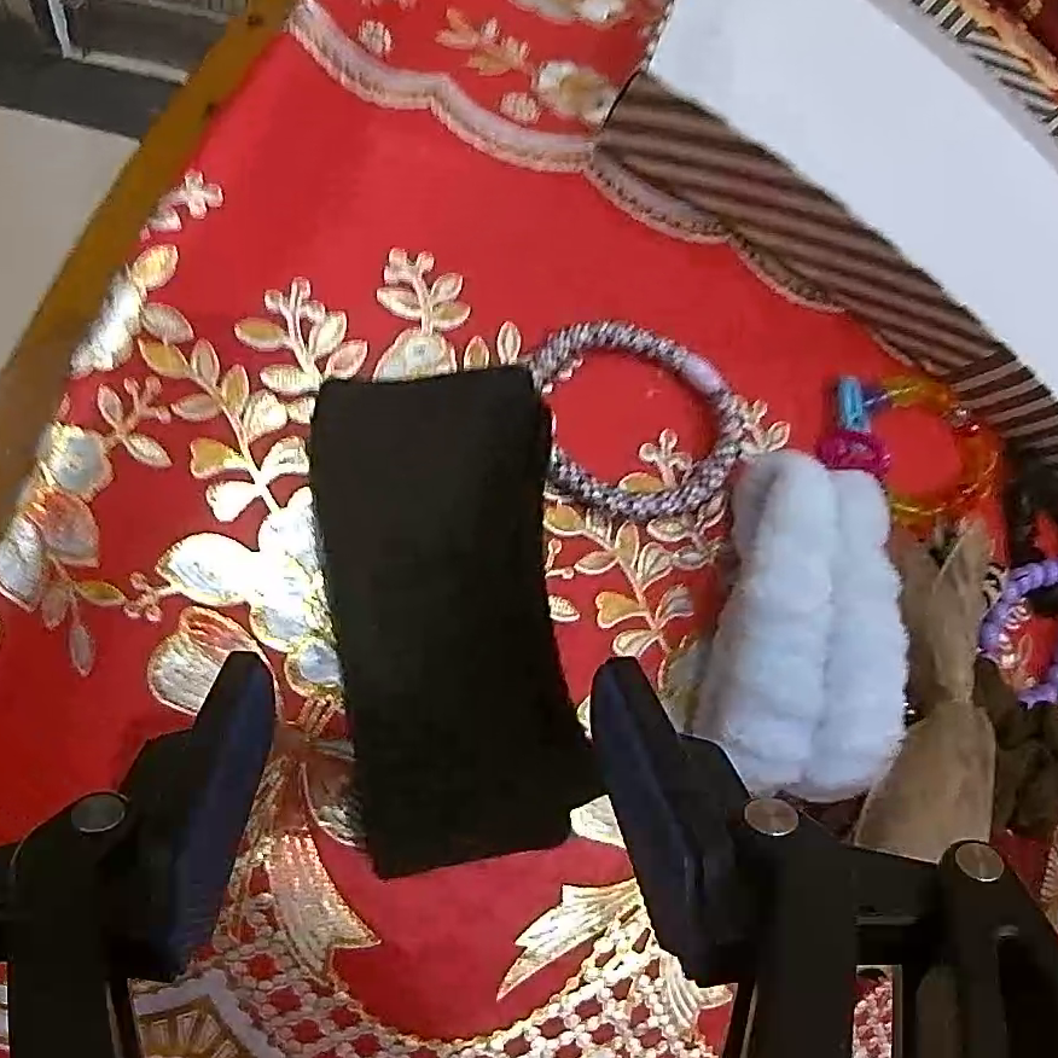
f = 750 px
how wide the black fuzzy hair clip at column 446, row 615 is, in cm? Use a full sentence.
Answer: The black fuzzy hair clip at column 446, row 615 measures 4.4 cm across.
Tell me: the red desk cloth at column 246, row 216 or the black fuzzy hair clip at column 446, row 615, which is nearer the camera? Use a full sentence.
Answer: Of the red desk cloth at column 246, row 216 and the black fuzzy hair clip at column 446, row 615, the camera is closer to the black fuzzy hair clip.
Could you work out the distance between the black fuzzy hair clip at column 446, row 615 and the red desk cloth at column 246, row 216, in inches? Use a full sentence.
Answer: The distance of the black fuzzy hair clip at column 446, row 615 from the red desk cloth at column 246, row 216 is about 4.3 in.
